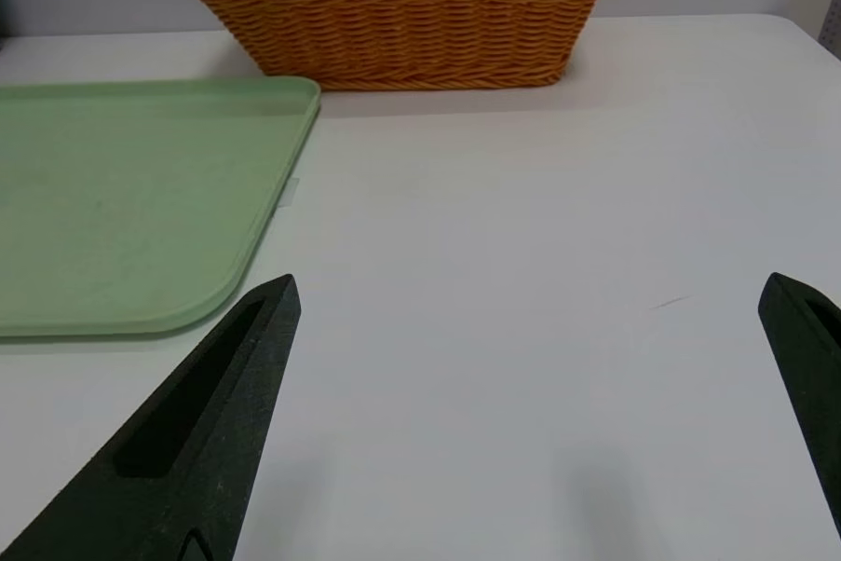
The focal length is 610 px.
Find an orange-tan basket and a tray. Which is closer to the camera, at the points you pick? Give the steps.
Orange-tan basket: at (397, 36), depth ≈ 41.6 cm
Tray: at (60, 196), depth ≈ 34.9 cm
Compare the depths: 34.9 < 41.6
Closer to the camera: tray
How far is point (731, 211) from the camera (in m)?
0.322
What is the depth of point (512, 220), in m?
0.320
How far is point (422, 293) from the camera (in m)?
0.280
